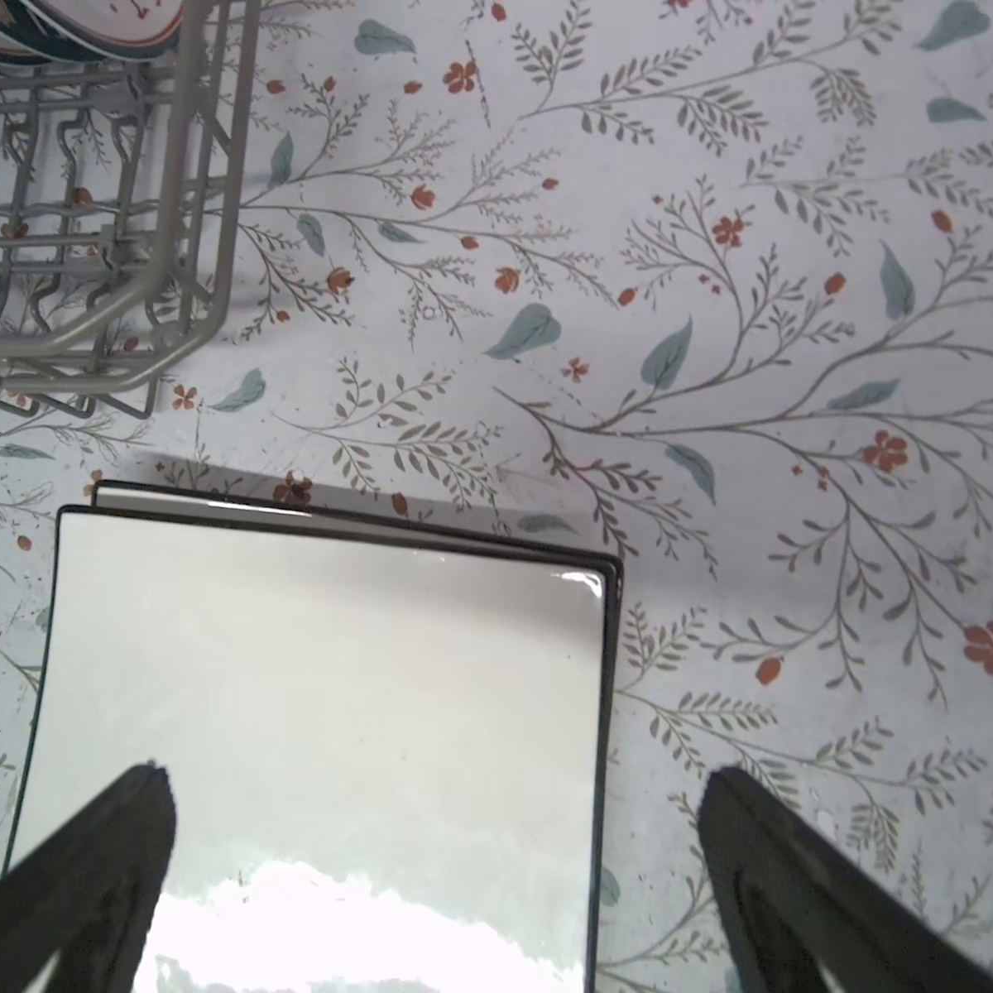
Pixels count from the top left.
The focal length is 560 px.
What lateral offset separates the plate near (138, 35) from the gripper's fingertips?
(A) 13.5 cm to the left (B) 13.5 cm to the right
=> A
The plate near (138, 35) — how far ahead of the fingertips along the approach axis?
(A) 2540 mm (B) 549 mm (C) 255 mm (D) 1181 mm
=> C
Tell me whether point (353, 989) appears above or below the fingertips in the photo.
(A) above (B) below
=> B
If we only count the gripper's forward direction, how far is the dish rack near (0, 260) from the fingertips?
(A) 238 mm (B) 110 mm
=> A
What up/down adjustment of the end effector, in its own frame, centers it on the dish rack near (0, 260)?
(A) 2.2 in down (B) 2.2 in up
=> B
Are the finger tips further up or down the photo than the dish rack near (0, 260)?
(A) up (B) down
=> B
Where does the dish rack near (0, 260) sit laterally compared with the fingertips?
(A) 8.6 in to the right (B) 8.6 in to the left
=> B
